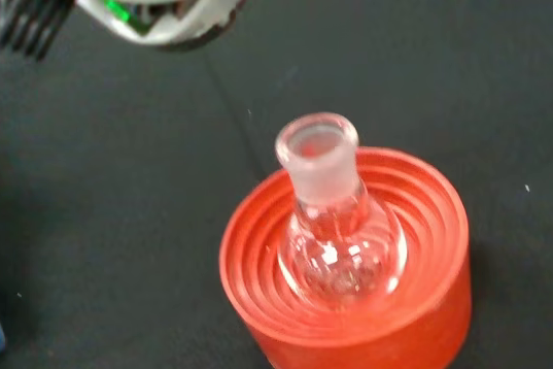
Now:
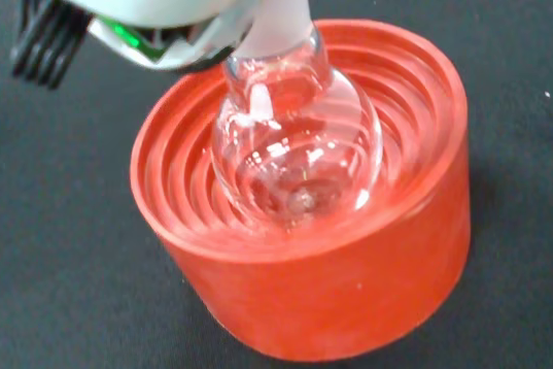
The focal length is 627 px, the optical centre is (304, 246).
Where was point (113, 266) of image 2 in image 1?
[192, 329]
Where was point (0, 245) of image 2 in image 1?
[96, 312]
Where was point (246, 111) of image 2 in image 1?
[308, 228]
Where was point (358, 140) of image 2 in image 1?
[389, 245]
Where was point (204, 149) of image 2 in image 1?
[268, 245]
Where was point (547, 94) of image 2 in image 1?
[527, 188]
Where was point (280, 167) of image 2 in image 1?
[332, 269]
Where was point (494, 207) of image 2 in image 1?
[488, 281]
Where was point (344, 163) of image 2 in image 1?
[379, 262]
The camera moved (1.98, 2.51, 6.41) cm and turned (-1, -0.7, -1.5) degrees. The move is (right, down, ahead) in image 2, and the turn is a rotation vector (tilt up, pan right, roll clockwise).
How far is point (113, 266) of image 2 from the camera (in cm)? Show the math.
Match in image 1: (192, 329)
Lens distortion: small
With the camera's turn undone = (192, 329) rotated by (1, 0.7, 1.5) degrees = (198, 315)
Disparity in x = 198 - 113 = 85 px
Pixels from centre = 198 - 304 = -106 px
Depth = (focal length · move right - pixels from centre · move ahead) / disparity = (627 · 1.98 - (-106) · 6.41) / 85 = (1241.46 - (-679.46)) / 85 = 1920.92 / 85 = 22.6 cm
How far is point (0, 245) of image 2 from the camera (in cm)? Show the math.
Match in image 1: (96, 312)
Lens distortion: small
With the camera's turn undone = (96, 312) rotated by (1, 0.7, 1.5) degrees = (103, 295)
Disparity in x = 103 - 0 = 103 px
Pixels from centre = 103 - 304 = -201 px
Depth = (focal length · move right - pixels from centre · move ahead) / disparity = (627 · 1.98 - (-201) · 6.41) / 103 = (1241.46 - (-1288.41)) / 103 = 2529.87 / 103 = 24.6 cm
